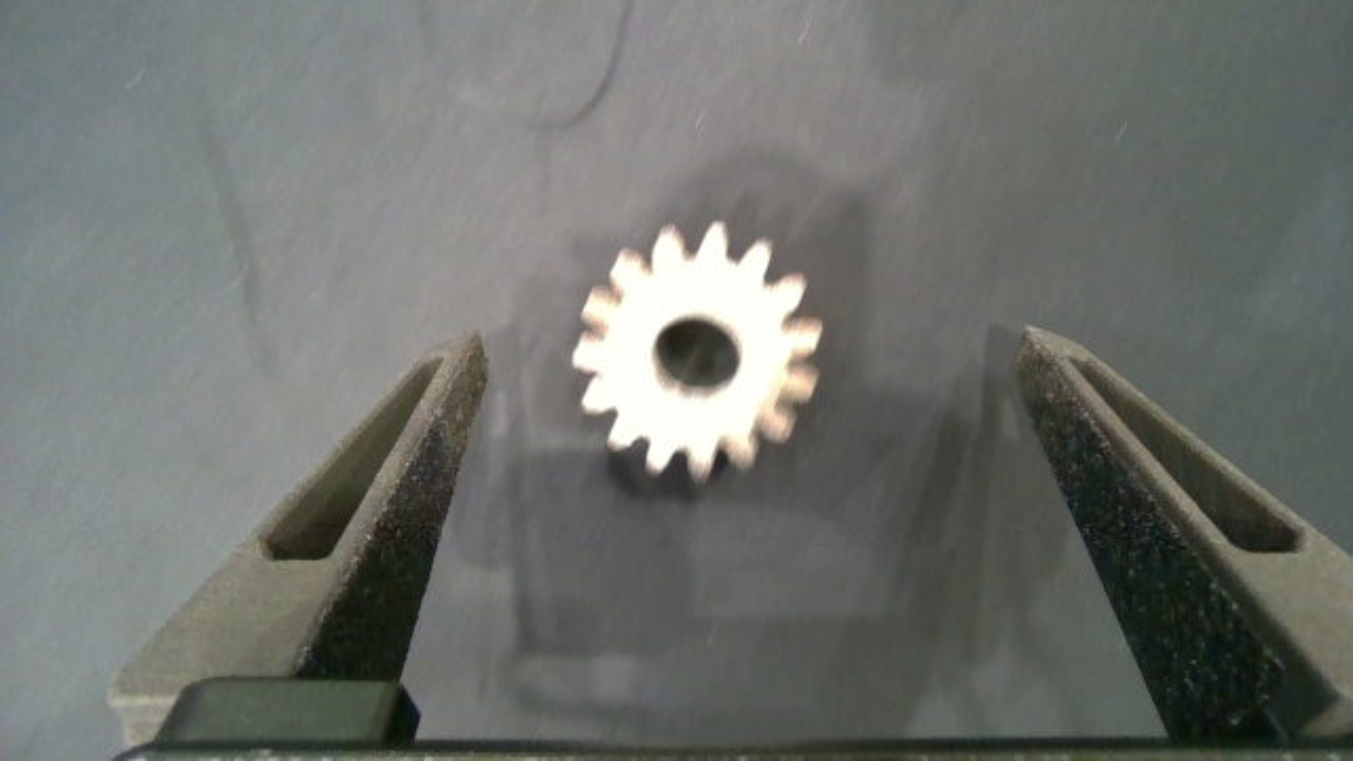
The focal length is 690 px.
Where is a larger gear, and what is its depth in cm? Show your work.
Pixel: (702, 294)
Opposite edges: (593, 293), (793, 403)
Size in pixels = sqrt((793 - 593)^2 + (403 - 293)^2) = 228 px
Actual size ≈ 4.0 cm
Distance = focal length * actual size / size in pixels = 690 * 4.0 / 228 = 12.1 cm
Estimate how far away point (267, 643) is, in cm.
6.8
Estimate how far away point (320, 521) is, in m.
0.086
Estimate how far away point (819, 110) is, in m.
0.133
